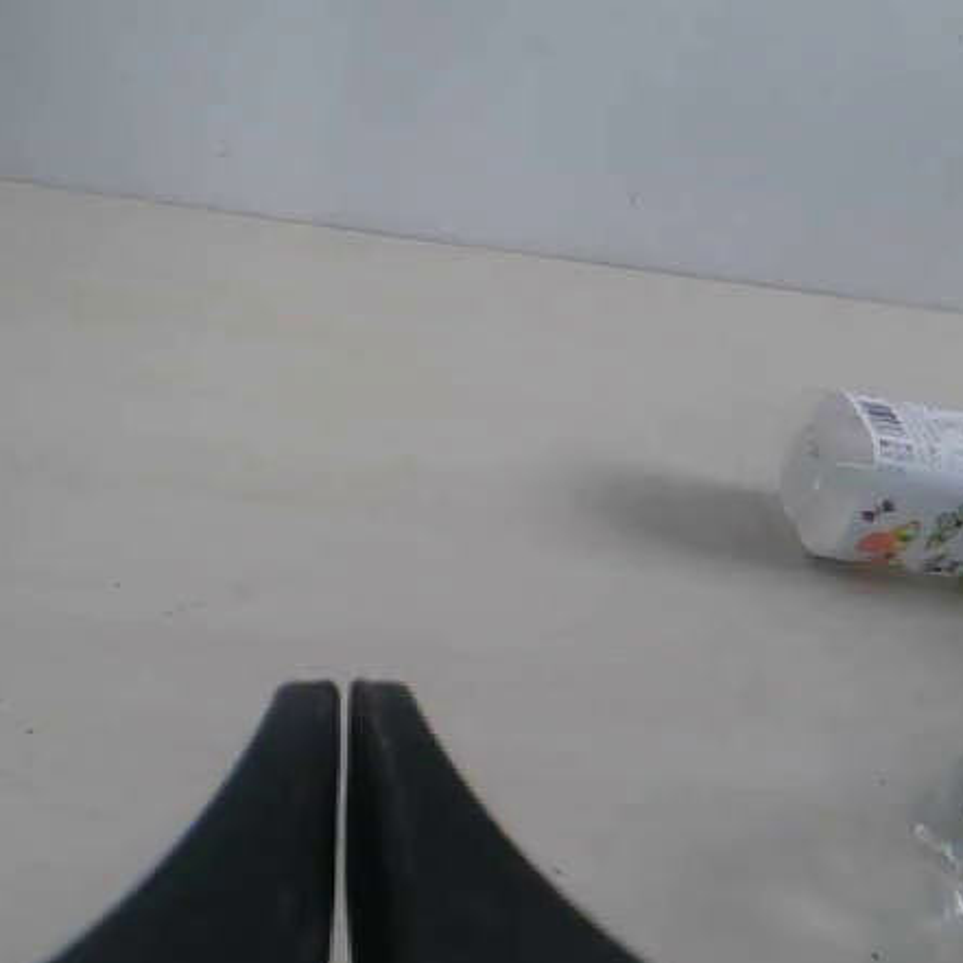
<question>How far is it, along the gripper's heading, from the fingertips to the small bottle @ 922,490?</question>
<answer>29.7 cm</answer>
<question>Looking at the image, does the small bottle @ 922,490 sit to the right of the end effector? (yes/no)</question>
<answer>Yes</answer>
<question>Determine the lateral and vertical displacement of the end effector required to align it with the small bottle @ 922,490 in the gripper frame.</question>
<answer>Right: 22.6 cm; down: 8.3 cm</answer>
